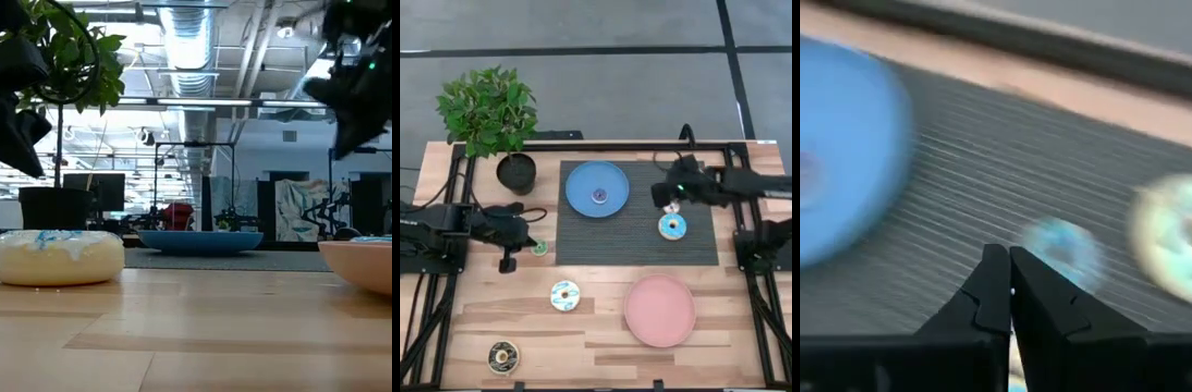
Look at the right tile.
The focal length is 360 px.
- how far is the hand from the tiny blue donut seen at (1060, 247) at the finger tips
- 15.3 cm
